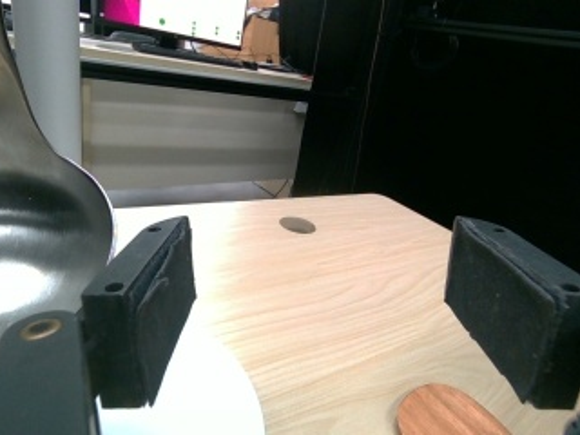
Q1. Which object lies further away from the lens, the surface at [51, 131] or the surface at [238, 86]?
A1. the surface at [238, 86]

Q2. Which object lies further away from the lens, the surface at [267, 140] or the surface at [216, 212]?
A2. the surface at [267, 140]

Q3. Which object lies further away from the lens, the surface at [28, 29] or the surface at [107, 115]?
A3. the surface at [107, 115]

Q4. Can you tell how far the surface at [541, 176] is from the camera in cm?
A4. 109.8 cm

